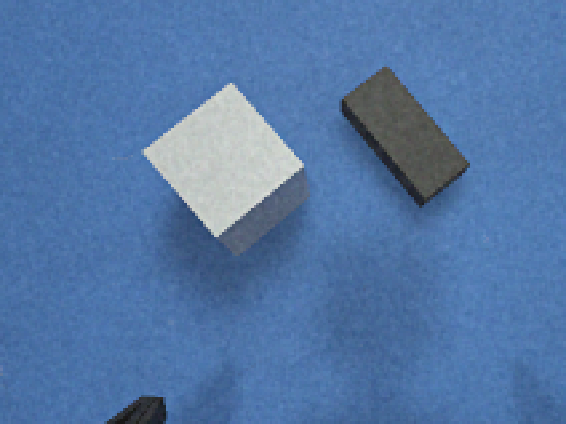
Tell me the distance from the viewpoint to the cube near (230,169). (Unit: cm) Digits only.

17.2

camera to the block near (404,137) distance pls
(Unit: cm) Digits only.

19.5

From where this photo was taken, how far away is the spot at pixel (148,60) in cm? Digits only.

22.4

Camera distance of the spot at pixel (169,6) in cm? Digits only.

22.9

How far back from the lens is the spot at pixel (543,1) in cm? Digits only.

21.5

Distance, the spot at pixel (516,70) to the cube near (230,169) in cm? Digits only.

12.3

Calculate the distance from the spot at pixel (148,60) to the block near (404,137). (Unit: cm) Digits only.

10.3

Camera-to-spot at pixel (500,124) range in cm? Digits only.

20.4

